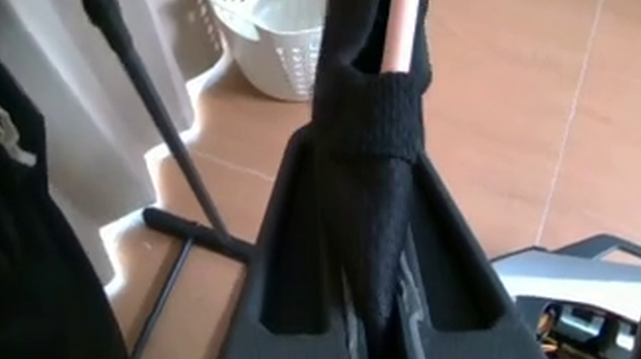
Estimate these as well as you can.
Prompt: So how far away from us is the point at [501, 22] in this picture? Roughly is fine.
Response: ~1.6 metres

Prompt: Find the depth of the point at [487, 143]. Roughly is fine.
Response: ~1.5 metres

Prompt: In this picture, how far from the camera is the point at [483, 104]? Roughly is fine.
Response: ~1.5 metres

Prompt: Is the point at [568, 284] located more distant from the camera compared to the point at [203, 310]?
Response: no

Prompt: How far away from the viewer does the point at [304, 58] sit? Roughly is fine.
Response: ~1.3 metres

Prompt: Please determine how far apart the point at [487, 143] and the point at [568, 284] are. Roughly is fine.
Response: ~0.5 metres

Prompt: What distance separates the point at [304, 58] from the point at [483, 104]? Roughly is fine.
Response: ~0.5 metres

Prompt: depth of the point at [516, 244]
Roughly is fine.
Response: ~1.4 metres

